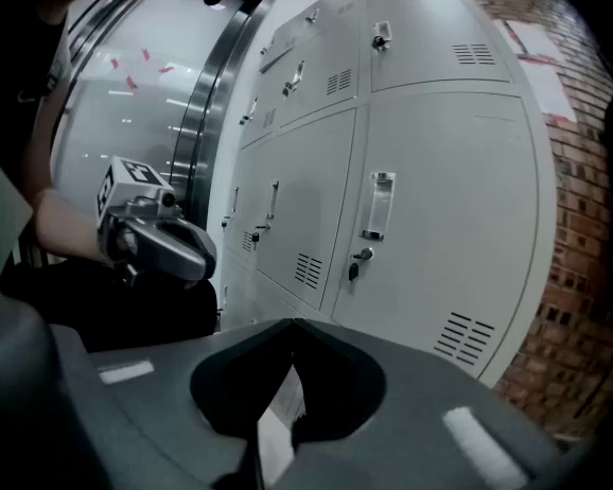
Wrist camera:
(1) Give the pixel coordinates of a keyed lock.
Solution: (367, 254)
(2) The spot at (249, 137) — depth? Answer in a sentence.
Solution: The spot at (249, 137) appears at a camera distance of 576 mm.
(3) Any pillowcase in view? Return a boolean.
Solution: False
(4) Please tell me the depth of the door handle seen at (381, 205) as seen from the camera. Answer in a sentence.
Solution: The door handle seen at (381, 205) lies at roughly 243 mm from the camera.
